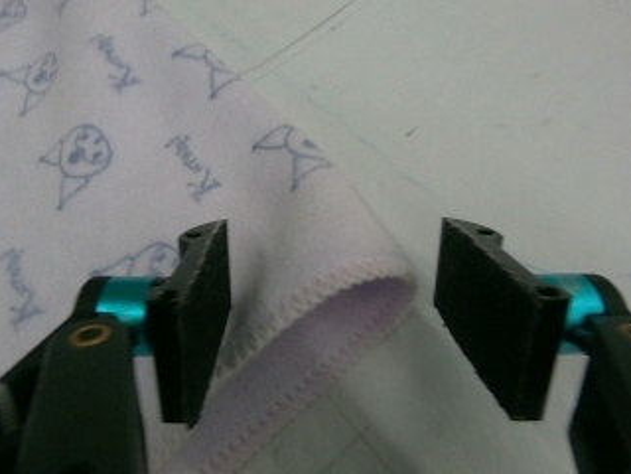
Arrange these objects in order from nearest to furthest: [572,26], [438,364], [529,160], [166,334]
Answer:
[166,334] < [438,364] < [529,160] < [572,26]

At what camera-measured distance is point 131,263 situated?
0.369ft

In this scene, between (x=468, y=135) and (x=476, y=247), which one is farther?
(x=468, y=135)

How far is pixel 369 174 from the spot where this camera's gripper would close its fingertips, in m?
0.04

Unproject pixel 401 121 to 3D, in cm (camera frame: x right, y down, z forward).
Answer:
(2.7, -3.7, 13.9)

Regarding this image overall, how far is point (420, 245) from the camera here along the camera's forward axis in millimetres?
120

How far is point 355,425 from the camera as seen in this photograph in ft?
0.34

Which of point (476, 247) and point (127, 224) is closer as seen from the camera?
point (476, 247)

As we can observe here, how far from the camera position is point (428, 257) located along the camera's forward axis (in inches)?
4.60

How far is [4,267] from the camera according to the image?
0.393ft

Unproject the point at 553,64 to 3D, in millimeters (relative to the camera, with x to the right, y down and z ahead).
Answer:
(77, -56, 143)

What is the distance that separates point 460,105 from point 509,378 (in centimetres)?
9.4

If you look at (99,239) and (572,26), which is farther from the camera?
(572,26)

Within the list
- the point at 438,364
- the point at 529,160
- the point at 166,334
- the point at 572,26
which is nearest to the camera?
the point at 166,334

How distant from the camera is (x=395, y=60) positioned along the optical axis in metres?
0.15

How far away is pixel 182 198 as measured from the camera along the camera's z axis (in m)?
0.12

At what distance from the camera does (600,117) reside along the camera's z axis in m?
0.13

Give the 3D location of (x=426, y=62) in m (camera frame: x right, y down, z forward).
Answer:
(0.038, -0.060, 0.148)

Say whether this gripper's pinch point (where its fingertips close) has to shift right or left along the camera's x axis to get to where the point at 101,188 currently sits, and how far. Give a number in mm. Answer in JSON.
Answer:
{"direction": "left", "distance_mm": 68}

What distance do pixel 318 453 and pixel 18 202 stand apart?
0.12 metres

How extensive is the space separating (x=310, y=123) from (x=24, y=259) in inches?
3.81

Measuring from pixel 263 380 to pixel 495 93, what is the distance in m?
0.11

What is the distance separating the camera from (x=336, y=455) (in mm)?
100

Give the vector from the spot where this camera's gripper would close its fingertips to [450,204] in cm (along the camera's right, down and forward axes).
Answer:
(3.7, -1.6, 1.2)

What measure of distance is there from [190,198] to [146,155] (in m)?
0.03

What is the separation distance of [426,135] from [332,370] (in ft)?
0.27

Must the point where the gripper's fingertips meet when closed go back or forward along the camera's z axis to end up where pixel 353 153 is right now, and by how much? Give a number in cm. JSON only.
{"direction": "forward", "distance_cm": 2.2}
